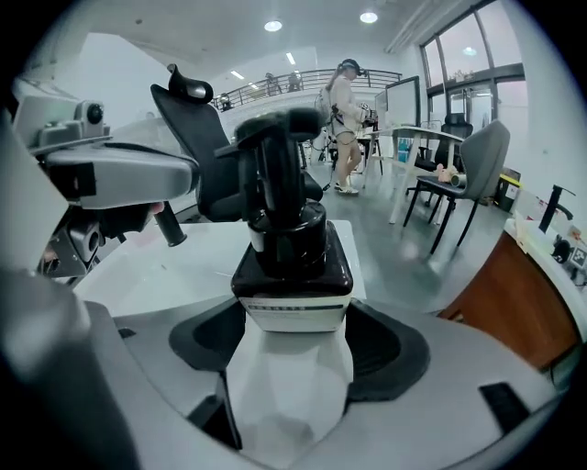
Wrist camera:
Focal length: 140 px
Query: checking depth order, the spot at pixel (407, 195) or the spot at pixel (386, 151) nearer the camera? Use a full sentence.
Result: Weighing the spot at pixel (407, 195) against the spot at pixel (386, 151) for camera distance, the nearer is the spot at pixel (407, 195).
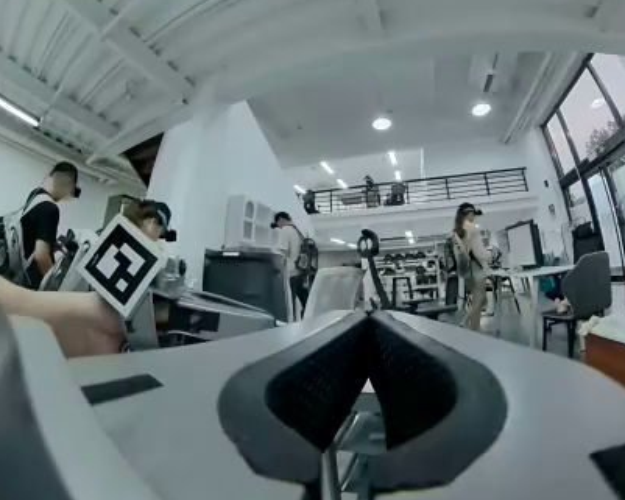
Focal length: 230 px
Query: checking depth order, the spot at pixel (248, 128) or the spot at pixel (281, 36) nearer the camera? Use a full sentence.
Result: Weighing the spot at pixel (248, 128) against the spot at pixel (281, 36) for camera distance, the nearer is the spot at pixel (281, 36).
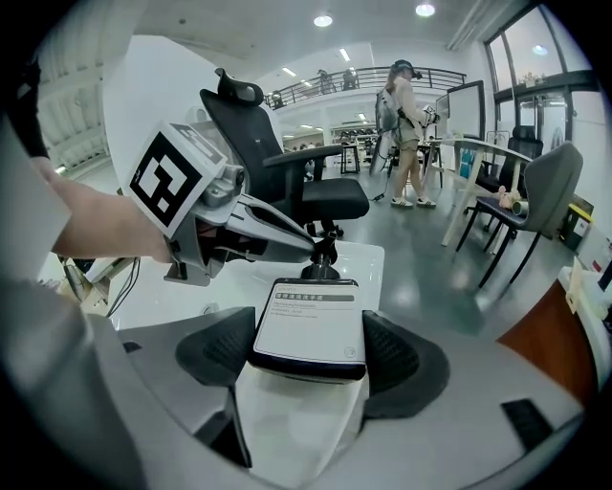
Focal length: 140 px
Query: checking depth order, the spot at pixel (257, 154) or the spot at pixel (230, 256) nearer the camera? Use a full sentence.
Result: Weighing the spot at pixel (257, 154) against the spot at pixel (230, 256) for camera distance, the nearer is the spot at pixel (230, 256).
